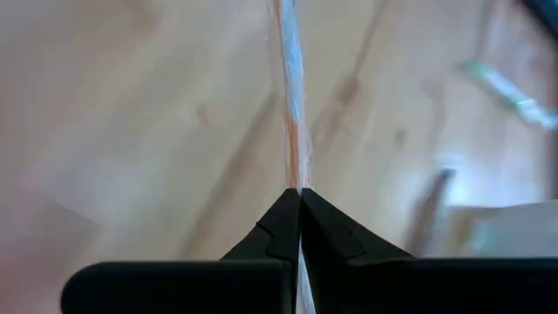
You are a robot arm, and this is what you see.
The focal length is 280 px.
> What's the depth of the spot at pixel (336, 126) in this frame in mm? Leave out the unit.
235
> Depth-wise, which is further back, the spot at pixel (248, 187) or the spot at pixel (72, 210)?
spot at pixel (248, 187)
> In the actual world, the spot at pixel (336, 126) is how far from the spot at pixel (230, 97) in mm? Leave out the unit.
91
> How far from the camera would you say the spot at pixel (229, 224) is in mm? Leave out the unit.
181
